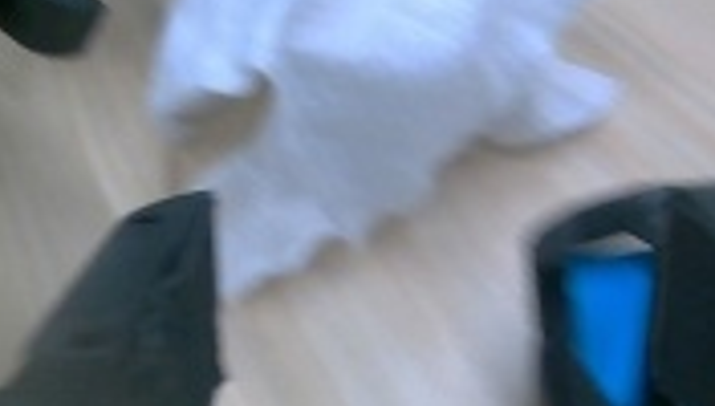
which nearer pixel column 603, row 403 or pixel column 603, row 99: pixel column 603, row 403
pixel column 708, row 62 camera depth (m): 0.233
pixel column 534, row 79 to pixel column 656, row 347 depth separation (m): 0.113
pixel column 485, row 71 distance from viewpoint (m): 0.195
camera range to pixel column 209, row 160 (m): 0.232
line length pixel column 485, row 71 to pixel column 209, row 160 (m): 0.079
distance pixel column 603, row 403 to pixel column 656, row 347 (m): 0.050
